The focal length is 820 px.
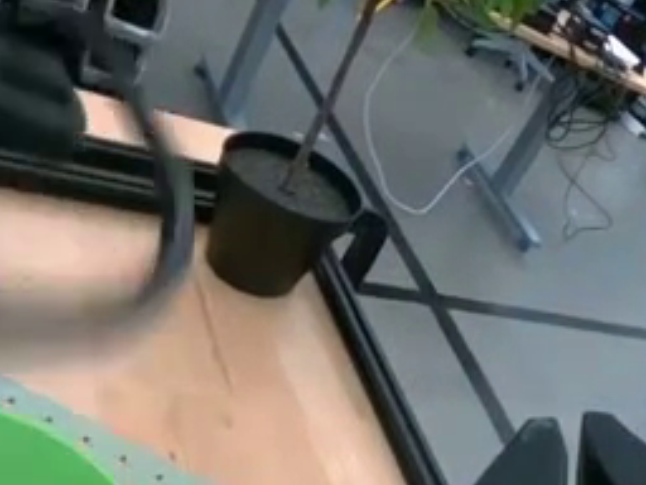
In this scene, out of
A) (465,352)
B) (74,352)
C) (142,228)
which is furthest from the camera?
(465,352)

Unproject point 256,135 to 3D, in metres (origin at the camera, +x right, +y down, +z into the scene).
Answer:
(-0.052, -0.088, 0.707)

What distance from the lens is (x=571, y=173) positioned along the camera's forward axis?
3.967m

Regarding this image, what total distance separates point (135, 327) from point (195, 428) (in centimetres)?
9.6

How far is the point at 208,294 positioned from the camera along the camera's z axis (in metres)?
0.676

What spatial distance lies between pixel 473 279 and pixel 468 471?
905 millimetres

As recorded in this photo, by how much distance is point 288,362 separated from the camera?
64.6 centimetres

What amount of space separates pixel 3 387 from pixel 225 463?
22.1cm

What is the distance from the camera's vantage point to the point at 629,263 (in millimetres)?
3369

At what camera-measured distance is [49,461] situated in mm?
264

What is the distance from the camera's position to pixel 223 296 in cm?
68.0

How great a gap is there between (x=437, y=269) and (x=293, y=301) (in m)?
1.978

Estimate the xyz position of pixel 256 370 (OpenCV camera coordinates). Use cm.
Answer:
(-4.8, 9.7, 62.7)

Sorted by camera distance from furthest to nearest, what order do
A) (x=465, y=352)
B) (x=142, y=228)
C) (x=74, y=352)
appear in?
(x=465, y=352) > (x=142, y=228) > (x=74, y=352)

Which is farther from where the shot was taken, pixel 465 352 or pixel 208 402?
pixel 465 352

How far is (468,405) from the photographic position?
83.09 inches

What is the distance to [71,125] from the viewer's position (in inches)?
11.31

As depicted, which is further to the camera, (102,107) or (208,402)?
(102,107)

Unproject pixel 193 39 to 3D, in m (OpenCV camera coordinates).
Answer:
(-0.449, -0.730, 3.147)

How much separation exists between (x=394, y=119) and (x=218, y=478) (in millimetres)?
3057

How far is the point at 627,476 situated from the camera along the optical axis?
0.255ft

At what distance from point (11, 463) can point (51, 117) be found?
0.109 m
